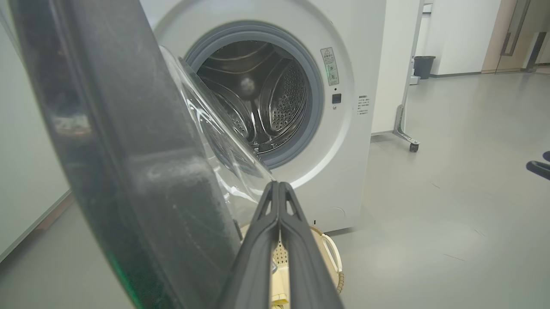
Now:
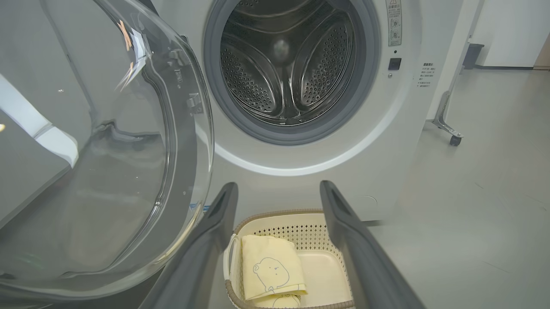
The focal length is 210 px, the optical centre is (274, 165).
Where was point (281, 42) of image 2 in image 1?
[246, 79]
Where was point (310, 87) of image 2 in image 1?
[278, 114]
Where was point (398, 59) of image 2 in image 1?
[339, 94]
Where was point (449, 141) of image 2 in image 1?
[409, 148]
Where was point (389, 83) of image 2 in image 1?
[335, 113]
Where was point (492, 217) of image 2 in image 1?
[448, 213]
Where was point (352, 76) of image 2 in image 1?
[304, 110]
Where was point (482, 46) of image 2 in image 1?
[434, 57]
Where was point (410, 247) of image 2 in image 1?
[378, 249]
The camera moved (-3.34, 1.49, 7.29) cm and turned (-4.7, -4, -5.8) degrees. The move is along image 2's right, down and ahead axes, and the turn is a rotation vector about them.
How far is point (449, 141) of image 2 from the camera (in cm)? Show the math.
Same point in image 1: (409, 148)
Lens distortion: too large to triangulate
Estimated depth ≈ 105.8 cm
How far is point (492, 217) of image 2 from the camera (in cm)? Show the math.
Same point in image 1: (448, 213)
Lens distortion: too large to triangulate
Estimated depth ≈ 64.4 cm
